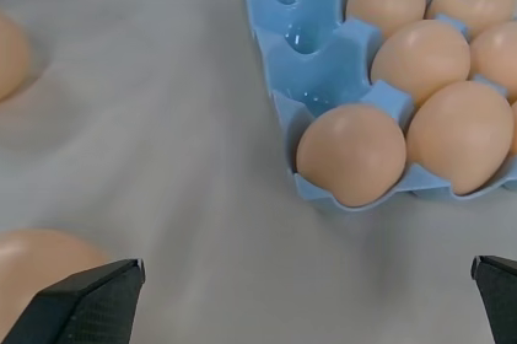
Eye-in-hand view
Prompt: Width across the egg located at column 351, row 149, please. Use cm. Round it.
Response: 4 cm

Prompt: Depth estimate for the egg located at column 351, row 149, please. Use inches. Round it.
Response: 7 in

